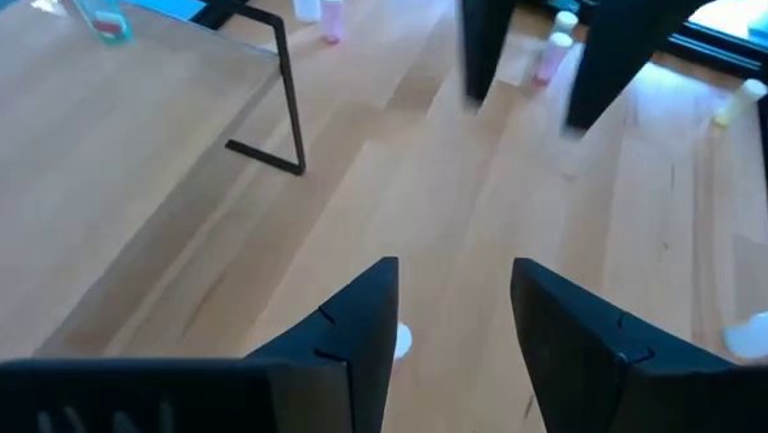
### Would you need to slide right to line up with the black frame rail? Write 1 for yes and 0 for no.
0

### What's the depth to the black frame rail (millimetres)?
~291 millimetres

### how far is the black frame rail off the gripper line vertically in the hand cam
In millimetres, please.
up 90 millimetres

